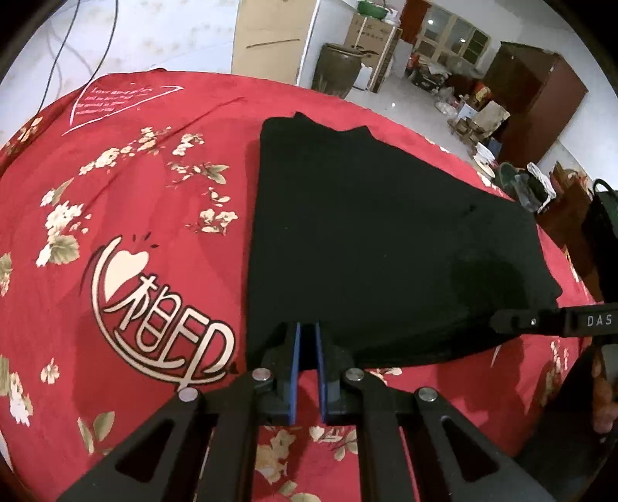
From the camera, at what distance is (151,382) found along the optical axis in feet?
0.33

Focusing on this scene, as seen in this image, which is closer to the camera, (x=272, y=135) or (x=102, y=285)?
(x=102, y=285)

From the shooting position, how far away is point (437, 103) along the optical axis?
2434 millimetres

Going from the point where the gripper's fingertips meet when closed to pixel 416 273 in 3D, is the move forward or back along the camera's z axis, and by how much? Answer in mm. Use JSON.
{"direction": "forward", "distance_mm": 28}

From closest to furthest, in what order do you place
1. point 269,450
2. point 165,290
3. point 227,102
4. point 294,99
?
point 269,450, point 165,290, point 227,102, point 294,99

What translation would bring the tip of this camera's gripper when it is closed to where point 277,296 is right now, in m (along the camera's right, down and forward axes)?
(-0.015, -0.017, 0.003)

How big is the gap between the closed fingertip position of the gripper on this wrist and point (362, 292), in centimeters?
4.2

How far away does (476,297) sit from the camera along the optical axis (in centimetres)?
15.9

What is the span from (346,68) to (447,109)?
210.7cm

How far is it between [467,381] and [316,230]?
16.6cm

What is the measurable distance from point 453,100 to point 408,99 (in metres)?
1.02

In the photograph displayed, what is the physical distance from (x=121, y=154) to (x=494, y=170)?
2493mm

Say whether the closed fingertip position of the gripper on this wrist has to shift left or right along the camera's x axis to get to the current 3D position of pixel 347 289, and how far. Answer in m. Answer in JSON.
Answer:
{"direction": "right", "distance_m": 0.026}

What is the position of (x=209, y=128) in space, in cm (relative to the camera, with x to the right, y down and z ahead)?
(-9.7, -14.0, 20.1)

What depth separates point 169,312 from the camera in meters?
0.12

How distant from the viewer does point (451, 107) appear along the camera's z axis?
7.534ft

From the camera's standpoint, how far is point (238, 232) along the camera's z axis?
15.6 centimetres

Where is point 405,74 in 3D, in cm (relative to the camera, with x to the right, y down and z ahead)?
(183.4, -346.7, 297.2)

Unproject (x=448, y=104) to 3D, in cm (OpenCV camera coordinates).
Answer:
(205.4, -229.7, 234.0)

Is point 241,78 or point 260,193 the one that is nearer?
point 260,193

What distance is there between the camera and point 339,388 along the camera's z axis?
2.87 inches

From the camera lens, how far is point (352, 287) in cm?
14.3

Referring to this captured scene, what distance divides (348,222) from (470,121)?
2.82 metres

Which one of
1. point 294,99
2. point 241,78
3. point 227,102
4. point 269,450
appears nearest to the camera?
point 269,450

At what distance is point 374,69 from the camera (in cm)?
175.0

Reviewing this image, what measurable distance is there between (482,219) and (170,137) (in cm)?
34.4

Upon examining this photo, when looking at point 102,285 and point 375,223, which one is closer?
point 102,285
